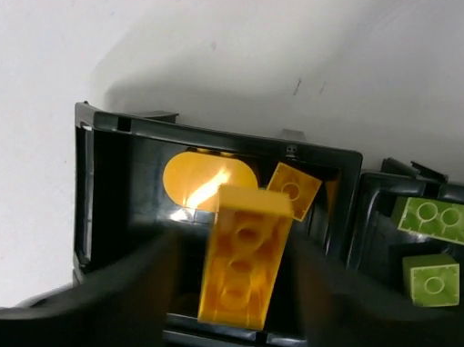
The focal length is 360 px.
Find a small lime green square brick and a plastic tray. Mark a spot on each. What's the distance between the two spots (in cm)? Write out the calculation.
Small lime green square brick: at (432, 274), depth: about 24.7 cm
Plastic tray: at (125, 206), depth: about 27.7 cm
Gap across the image: about 22.9 cm
Depth gap = 27.7 - 24.7 = 3.0 cm
Straight-line distance = sqrt(gap across the image^2 + depth gap^2) = sqrt(22.9^2 + 3.0^2) = 23.1 cm
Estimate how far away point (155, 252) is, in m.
0.117
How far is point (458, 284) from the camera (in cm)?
24.7
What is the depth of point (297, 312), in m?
0.223
